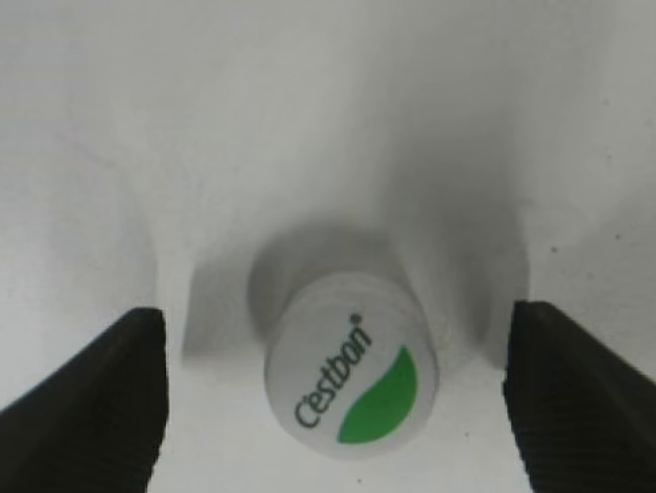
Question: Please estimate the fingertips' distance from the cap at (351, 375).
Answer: Around 15 millimeters, I'd say.

